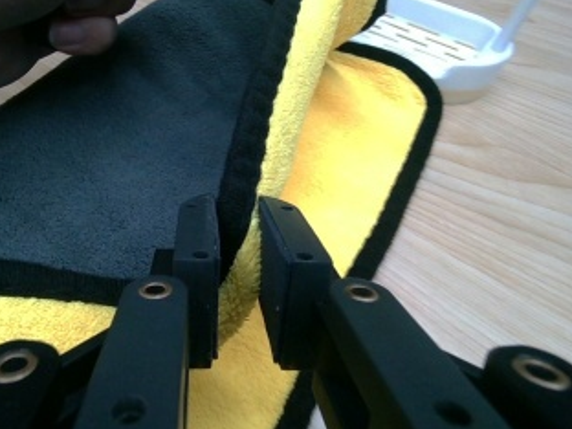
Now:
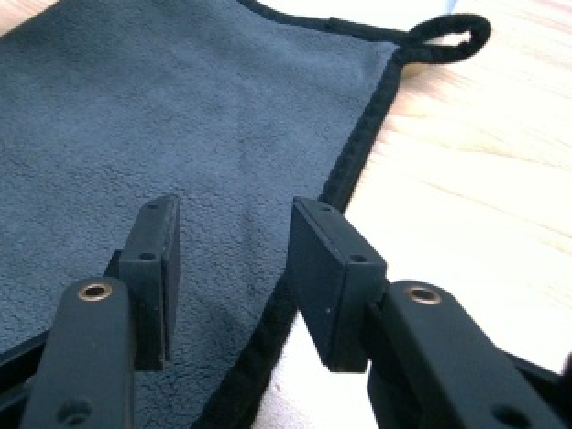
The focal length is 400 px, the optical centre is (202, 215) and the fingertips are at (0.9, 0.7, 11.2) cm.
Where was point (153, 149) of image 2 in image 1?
[207, 162]
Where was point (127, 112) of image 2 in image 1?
[182, 129]
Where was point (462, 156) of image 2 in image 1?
[522, 188]
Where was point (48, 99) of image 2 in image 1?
[112, 114]
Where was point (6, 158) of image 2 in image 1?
[75, 169]
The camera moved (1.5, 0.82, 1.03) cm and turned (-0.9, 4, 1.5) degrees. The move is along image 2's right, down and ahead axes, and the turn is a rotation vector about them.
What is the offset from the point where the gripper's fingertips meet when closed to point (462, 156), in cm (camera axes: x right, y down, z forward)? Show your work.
In image 1: (522, 188)
Lens distortion: small
Corrected for the turn = (522, 188) rotated by (0.9, -4, -1.5) degrees = (478, 176)
Disparity in y = 176 - 156 = 20 px
Pixels from centre = 176 - 215 = -39 px
Depth = (focal length * move down - pixels from centre * move ahead) / disparity = (400 * 0.82 - (-39) * 1.03) / 20 = (328 - (-40.17)) / 20 = 368.17 / 20 = 18.4 cm
Right of the camera ≈ 12.1 cm
Down from the camera ≈ -2.8 cm
Offset = (right, down, depth) - fingertips = (12.1, -2.8, 18.4) - (0.9, 0.7, 11.2) = (11.2, -3.5, 7.2) cm
Between the fingers? no
